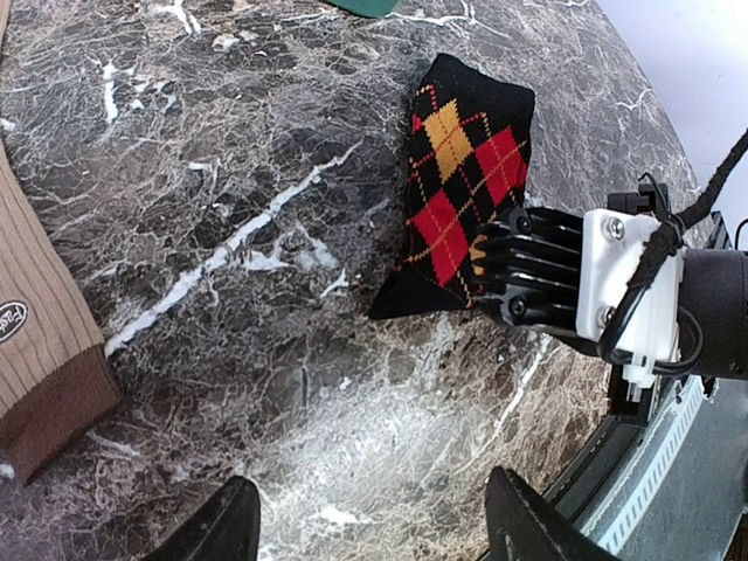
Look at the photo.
To tow the tan sock located at (59, 386) toward the nearer side edge of the picture, do you pull it right?
No

Viewing this photo on a small screen that starts at the top and scrolls down, which of the tan sock located at (59, 386) or the argyle sock located at (469, 145) comes into view last?
The tan sock

Towing the tan sock located at (59, 386) and the argyle sock located at (469, 145) away from the lens together, is the argyle sock located at (469, 145) the trailing one?
No

For someone facing the camera, would it be right to tell them the tan sock located at (59, 386) is on their right compared to the argyle sock located at (469, 145)?
Yes

